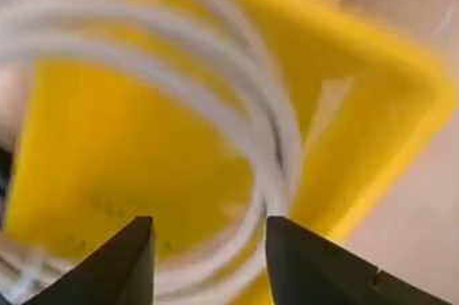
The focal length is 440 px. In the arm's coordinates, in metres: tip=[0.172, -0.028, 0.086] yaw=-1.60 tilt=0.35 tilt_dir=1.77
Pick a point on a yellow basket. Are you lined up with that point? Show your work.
Yellow basket: at (144, 172)
Where the gripper would land: (276, 112)
Gap right in the image ≈ -0.065 m
Gap up in the image ≈ -0.039 m
Image right, in the arm's axes = (cos(yaw), sin(yaw)) = (cos(-1.60), sin(-1.60)) = (-0.029, -1.000)
Image up, in the arm's axes = (-sin(yaw), cos(yaw)) = (1.000, -0.029)
Move = gap right × image right + gap up × image up = -0.065 × (-0.029, -1.000) + (-0.039) × (1.000, -0.029) = (-0.037, 0.066) m
Target = tip + move = (0.172, -0.028) + (-0.037, 0.066) = (0.135, 0.038) m
Length of the move = √((-0.037)² + 0.066²) = 0.076 m
Lined up (within 0.02 m)? 0.076 ≥ 0.02, so no
